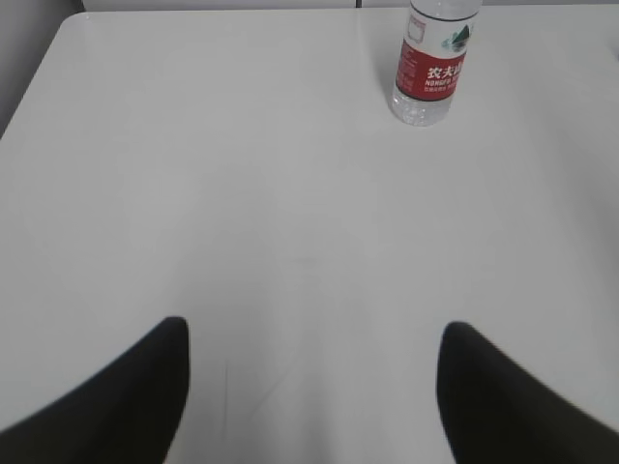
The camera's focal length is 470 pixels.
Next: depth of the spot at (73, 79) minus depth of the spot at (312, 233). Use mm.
140 mm.
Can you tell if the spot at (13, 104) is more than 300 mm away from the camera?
Yes.
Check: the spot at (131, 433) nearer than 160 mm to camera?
Yes.
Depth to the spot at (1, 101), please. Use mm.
537 mm.
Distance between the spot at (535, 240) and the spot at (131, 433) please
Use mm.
384 mm.
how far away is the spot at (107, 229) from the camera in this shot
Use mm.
405 mm.
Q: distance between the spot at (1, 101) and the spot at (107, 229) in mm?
259 mm.
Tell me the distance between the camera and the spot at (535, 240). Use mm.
397 mm.
